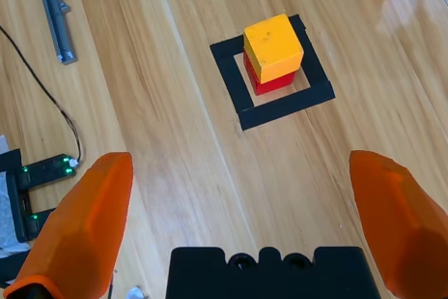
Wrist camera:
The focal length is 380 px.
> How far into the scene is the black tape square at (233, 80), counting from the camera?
0.402 meters
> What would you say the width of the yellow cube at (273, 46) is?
0.043 meters
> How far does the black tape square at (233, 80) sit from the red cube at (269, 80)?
0.058 meters
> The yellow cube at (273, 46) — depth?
0.322 meters
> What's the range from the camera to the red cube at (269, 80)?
0.355 meters
